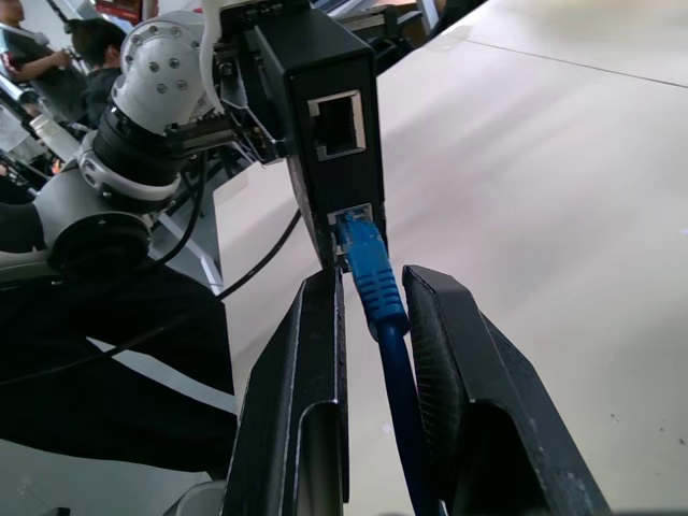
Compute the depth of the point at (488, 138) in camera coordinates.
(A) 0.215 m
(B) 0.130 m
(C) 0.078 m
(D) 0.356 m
D
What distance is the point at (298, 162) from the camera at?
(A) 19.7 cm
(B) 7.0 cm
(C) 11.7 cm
C
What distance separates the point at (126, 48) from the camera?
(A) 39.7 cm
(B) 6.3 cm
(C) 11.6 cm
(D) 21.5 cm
D
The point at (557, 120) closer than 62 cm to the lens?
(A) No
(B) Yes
B
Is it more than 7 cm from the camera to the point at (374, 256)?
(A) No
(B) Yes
B
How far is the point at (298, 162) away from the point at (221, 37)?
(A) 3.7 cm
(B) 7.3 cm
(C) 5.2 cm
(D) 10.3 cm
B
